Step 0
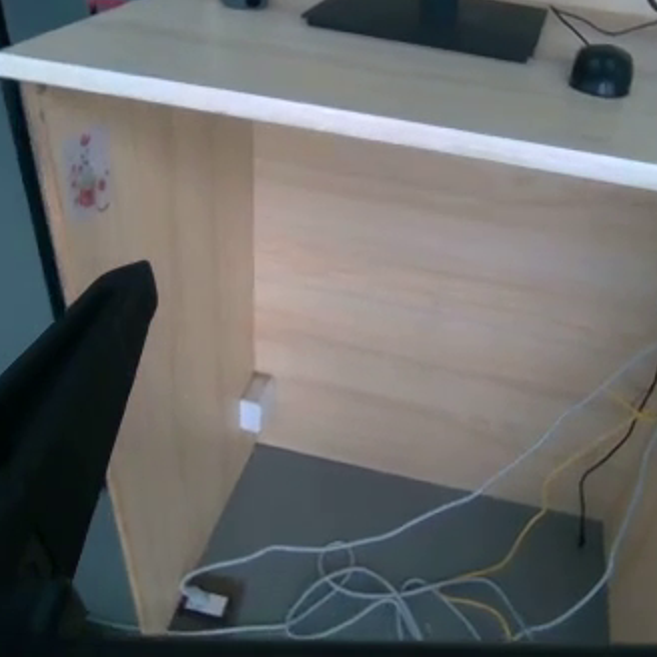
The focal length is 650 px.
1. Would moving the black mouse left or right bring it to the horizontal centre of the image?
left
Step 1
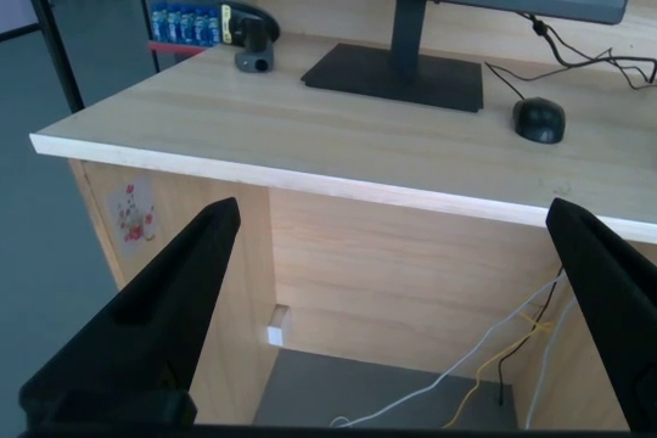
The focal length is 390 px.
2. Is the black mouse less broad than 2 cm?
nope
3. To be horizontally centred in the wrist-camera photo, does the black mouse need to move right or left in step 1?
left
